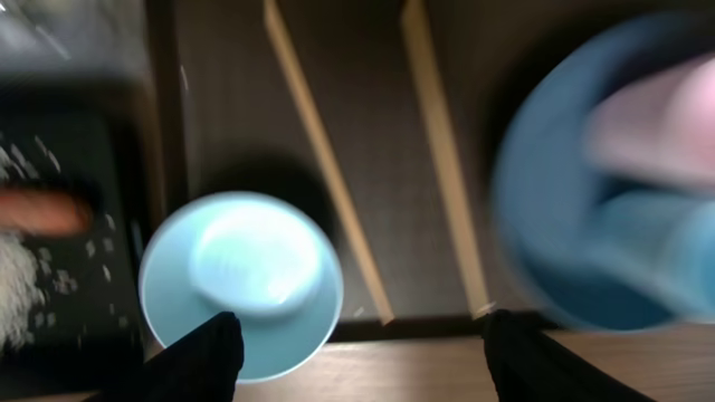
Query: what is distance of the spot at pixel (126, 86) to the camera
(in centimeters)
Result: 23.8cm
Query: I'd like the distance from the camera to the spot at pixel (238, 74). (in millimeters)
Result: 244mm
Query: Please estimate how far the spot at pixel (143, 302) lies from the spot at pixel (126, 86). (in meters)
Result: 0.140m
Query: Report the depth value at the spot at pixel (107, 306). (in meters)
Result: 0.258m
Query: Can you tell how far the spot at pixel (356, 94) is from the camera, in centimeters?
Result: 25.4cm
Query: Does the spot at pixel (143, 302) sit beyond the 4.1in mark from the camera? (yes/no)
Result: yes
